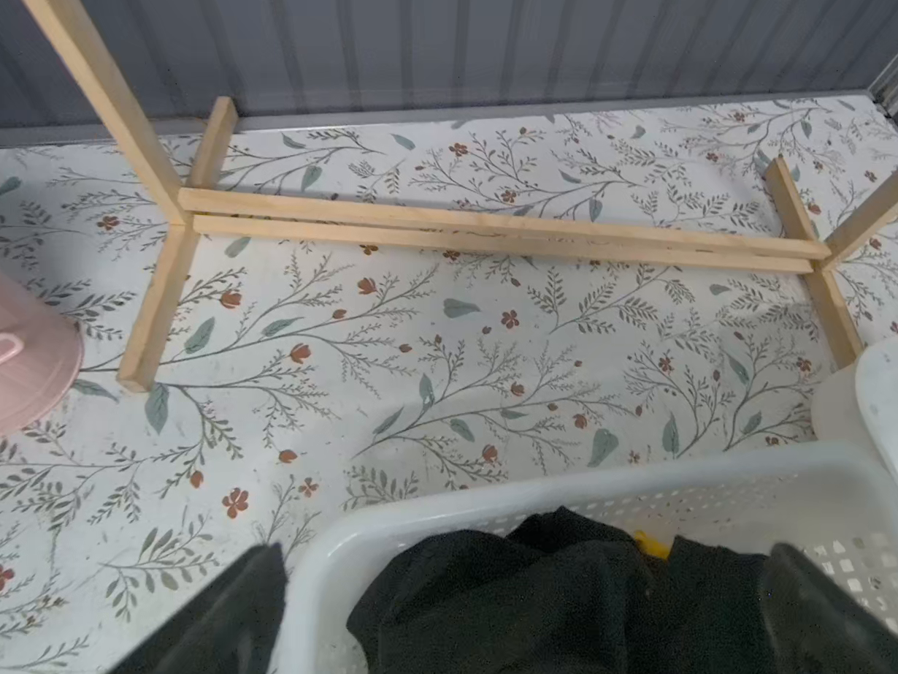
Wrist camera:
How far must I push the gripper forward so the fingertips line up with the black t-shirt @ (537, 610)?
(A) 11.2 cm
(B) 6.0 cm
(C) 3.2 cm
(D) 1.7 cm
B
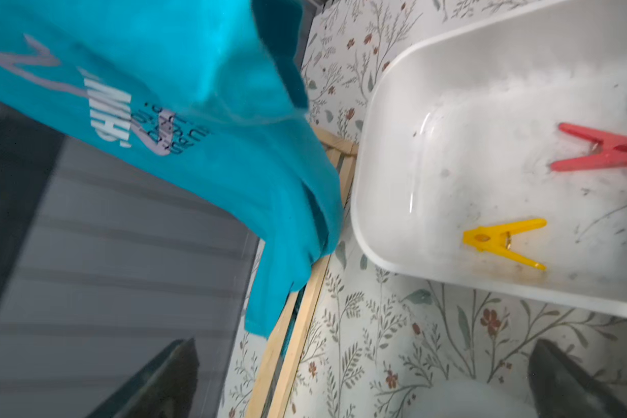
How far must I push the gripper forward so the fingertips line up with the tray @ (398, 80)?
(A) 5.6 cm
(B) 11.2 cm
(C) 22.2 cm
C
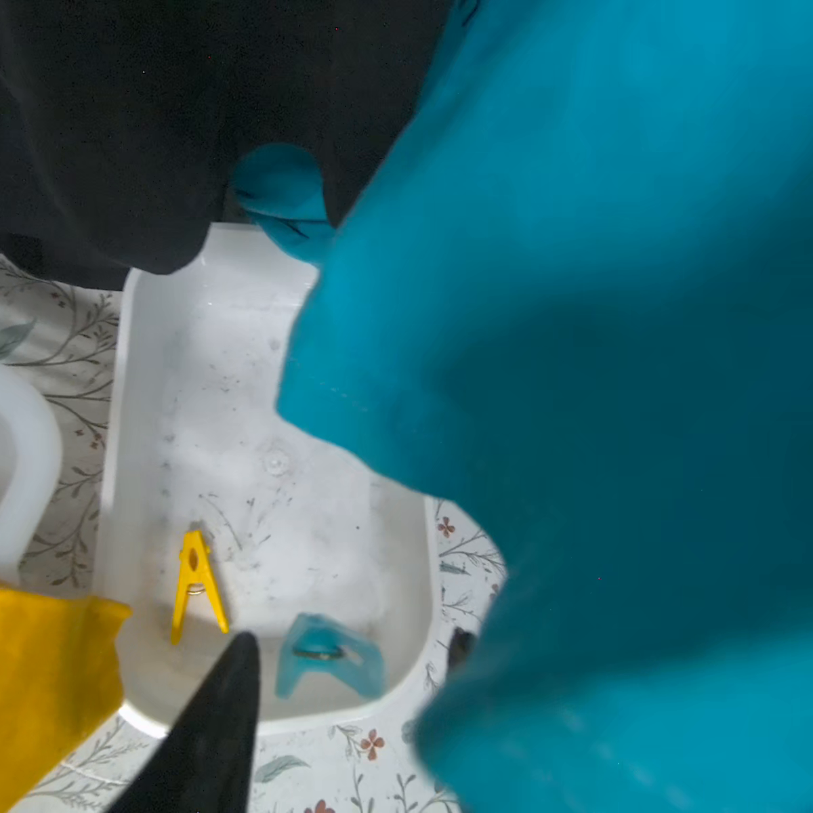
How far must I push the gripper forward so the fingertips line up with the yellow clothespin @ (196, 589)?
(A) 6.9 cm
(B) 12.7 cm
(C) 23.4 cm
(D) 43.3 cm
B
